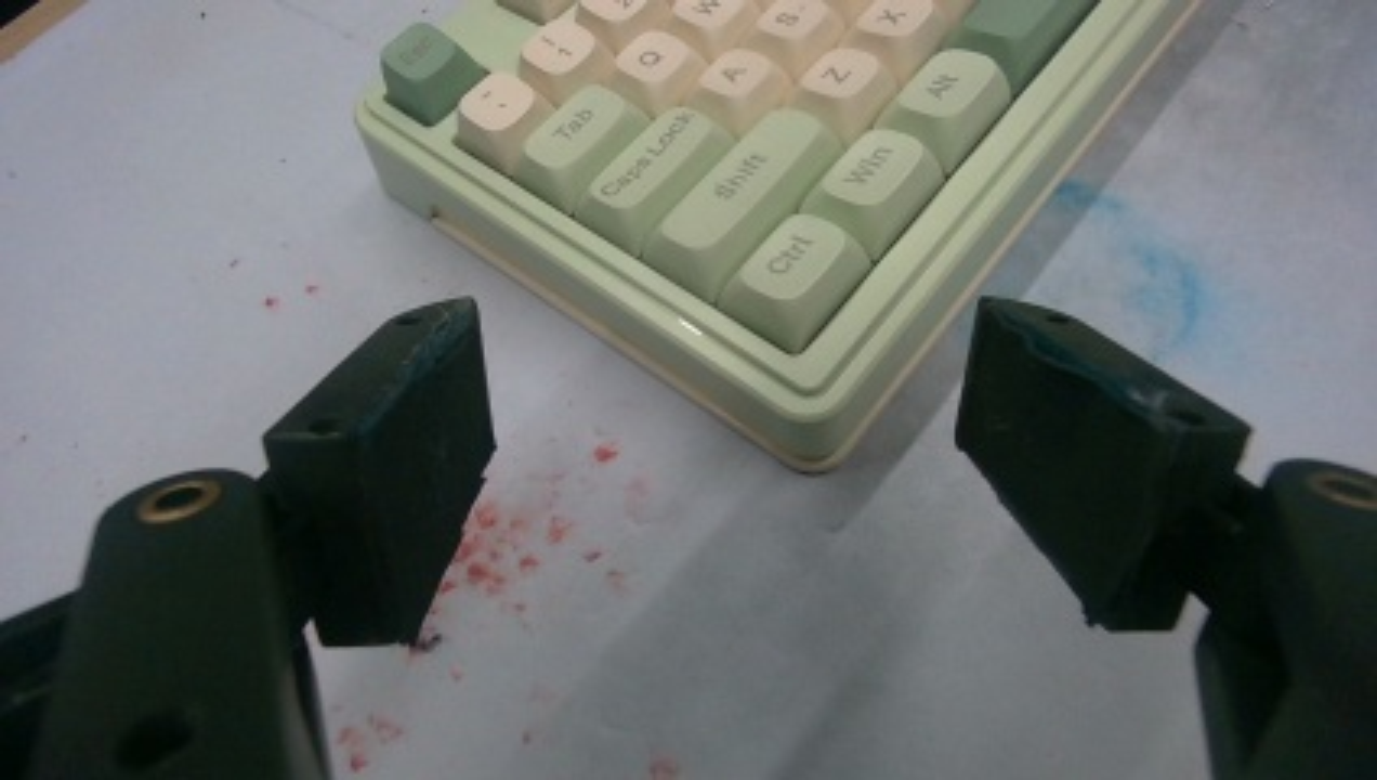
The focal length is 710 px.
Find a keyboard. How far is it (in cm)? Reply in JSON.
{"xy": [748, 173], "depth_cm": 13.0}
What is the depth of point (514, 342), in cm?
16.2
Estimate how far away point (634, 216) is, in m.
0.133
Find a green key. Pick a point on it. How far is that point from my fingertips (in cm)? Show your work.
Where the fingertips would meet: at (720, 360), depth ≈ 10.8 cm
Green key: at (433, 73), depth ≈ 15.5 cm
Ahead = object depth - fingertip depth = 15.5 - 10.8 = 4.7 cm
Right of the fingertips ≈ -6.1 cm
Down from the fingertips ≈ -6.6 cm
Straight-line distance = √(ahead² + right² + down²) = √(4.7² + (-6.1)² + (-6.6)²) = 10.1 cm
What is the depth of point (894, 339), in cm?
12.1
